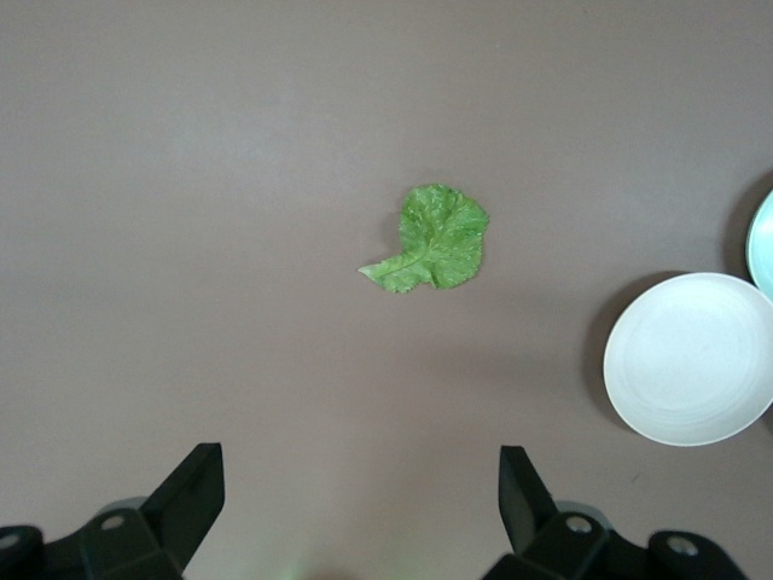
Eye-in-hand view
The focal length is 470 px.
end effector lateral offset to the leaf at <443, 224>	right 3.0 inches
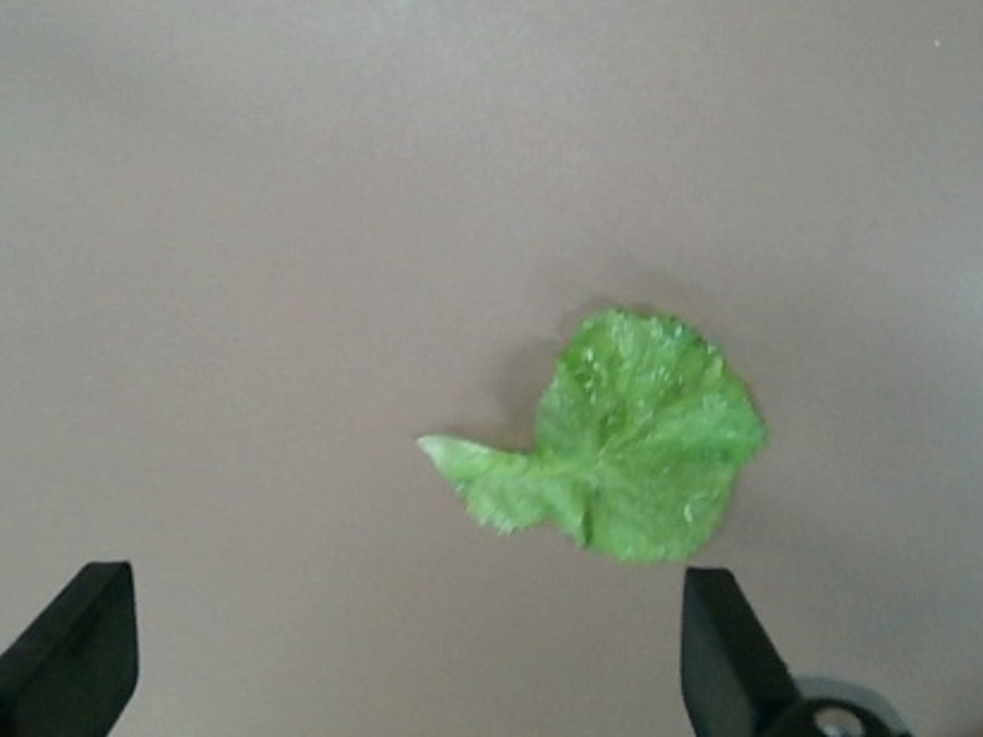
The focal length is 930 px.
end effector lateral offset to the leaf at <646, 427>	right 3.9 inches
